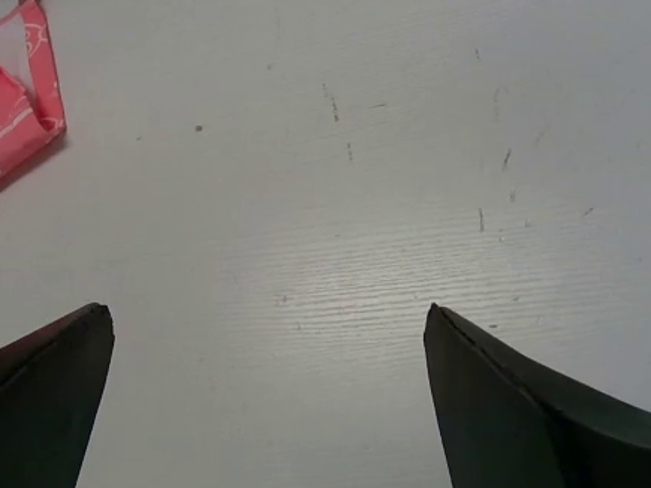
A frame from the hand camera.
The point at (98, 57) appears at a camera distance of 51.0 cm.
The depth of the point at (526, 484) is 8.8 cm.
From where the picture was taken, the point at (71, 295) is about 46.3 cm away.
The estimated depth of the point at (582, 330) from the camera is 35.4 cm.
From the lens, the point at (220, 127) is about 45.7 cm away.
In camera coordinates, the point at (478, 23) has a depth of 41.6 cm.
The camera's distance to the point at (561, 478) comes out to 7.7 cm.
In the real scene, the point at (478, 23) and the point at (561, 478) are separated by 39.3 cm, point to point.
